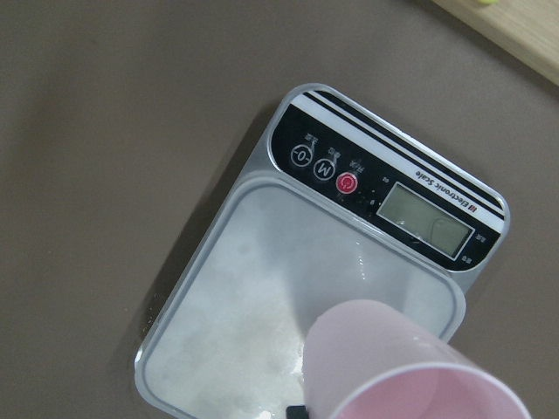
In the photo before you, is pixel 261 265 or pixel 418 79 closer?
pixel 261 265

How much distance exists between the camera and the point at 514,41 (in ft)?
0.714

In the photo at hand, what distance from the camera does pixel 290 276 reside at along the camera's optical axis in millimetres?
214

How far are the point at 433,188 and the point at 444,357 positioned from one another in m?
0.099

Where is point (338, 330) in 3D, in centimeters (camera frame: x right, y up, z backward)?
(2.6, -5.2, -18.0)

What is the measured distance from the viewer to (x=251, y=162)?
0.718 ft

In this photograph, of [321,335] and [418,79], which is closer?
[321,335]

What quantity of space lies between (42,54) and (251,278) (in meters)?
0.173

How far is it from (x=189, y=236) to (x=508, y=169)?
198 mm

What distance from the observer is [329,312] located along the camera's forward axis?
20.6 cm

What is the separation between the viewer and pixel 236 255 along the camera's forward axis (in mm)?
212

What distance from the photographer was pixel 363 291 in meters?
0.217

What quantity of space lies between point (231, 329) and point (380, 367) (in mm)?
102

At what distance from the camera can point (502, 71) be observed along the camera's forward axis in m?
0.235

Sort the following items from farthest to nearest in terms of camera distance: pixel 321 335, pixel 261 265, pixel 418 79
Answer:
pixel 418 79, pixel 261 265, pixel 321 335

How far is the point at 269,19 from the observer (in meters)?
0.226

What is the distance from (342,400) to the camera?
131 millimetres

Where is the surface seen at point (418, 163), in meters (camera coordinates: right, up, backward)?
(0.076, 0.026, -0.222)

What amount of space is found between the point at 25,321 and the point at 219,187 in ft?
0.498

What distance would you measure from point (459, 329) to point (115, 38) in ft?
0.901

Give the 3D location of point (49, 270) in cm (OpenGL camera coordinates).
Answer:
(-14.3, -3.6, -25.1)

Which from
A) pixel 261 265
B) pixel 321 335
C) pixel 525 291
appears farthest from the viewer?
pixel 525 291

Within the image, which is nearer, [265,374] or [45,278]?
[265,374]
